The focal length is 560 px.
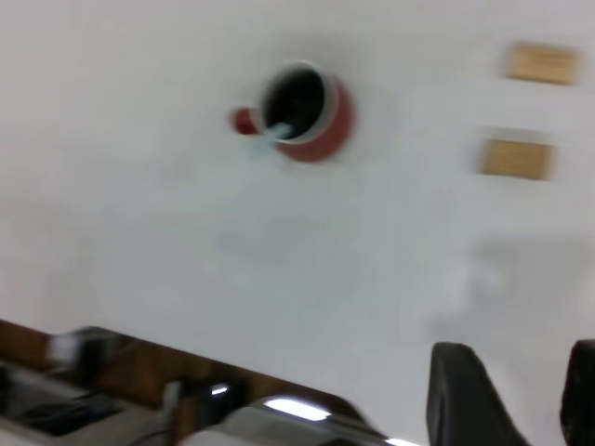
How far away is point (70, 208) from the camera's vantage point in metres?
0.676

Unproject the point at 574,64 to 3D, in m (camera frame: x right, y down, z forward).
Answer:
(0.267, -0.156, 0.542)

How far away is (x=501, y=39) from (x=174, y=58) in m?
0.354

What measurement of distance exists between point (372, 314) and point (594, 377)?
466 millimetres

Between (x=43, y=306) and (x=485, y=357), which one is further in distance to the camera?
(x=43, y=306)

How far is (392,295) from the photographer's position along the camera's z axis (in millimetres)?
575

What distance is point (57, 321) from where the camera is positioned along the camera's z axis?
0.668 metres

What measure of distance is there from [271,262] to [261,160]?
4.44 inches

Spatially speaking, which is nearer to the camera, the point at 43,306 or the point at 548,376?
the point at 548,376

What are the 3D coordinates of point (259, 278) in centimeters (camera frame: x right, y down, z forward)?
(-3.6, 5.4, 61.1)

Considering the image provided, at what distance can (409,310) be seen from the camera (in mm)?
570

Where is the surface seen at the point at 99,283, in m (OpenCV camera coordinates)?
(-0.224, 0.064, 0.659)

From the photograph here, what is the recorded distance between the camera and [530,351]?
540mm

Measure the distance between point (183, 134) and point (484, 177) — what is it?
330 millimetres

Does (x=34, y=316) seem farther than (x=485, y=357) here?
Yes

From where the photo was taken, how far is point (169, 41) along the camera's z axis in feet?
2.154

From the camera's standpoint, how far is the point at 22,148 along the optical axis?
0.699 metres

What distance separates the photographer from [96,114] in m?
0.675

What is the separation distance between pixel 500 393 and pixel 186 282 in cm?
34.3

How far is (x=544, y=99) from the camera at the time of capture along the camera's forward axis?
0.548 metres

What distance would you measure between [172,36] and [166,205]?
19.6 cm
